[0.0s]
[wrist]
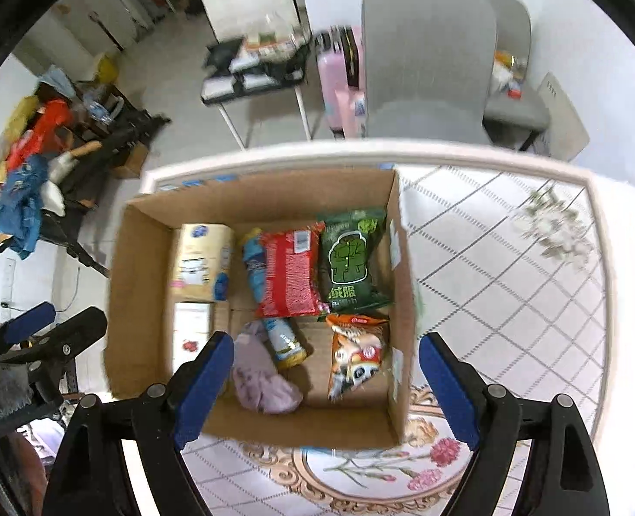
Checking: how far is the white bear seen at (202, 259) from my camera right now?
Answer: 30.5 cm
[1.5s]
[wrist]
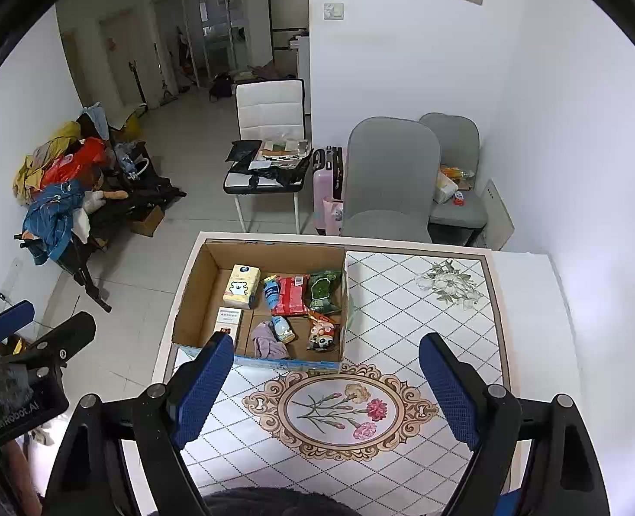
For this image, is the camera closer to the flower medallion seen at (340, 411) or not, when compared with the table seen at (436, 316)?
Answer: Yep
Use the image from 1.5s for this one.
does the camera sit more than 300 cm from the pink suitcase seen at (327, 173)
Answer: Nope
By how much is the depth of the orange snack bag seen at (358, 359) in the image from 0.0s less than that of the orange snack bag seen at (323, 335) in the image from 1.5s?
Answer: 27.7 cm
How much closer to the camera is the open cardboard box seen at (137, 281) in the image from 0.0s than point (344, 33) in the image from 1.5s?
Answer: 60.4 cm
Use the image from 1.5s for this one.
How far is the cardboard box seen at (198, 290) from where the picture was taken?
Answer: 57.0 cm
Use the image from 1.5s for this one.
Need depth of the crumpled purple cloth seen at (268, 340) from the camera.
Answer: 52.3 cm
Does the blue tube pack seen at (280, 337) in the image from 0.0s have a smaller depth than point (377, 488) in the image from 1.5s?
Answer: Yep
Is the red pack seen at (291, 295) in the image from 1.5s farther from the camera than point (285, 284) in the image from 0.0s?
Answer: Yep
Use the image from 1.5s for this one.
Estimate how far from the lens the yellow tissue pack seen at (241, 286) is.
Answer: 59.3 cm
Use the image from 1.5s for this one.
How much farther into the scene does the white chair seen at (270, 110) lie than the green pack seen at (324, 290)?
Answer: 80.4 cm
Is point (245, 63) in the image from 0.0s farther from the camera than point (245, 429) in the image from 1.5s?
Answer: Yep
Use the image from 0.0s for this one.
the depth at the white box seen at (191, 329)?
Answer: 32.1 cm
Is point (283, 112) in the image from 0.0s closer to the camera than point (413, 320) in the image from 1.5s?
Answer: Nope
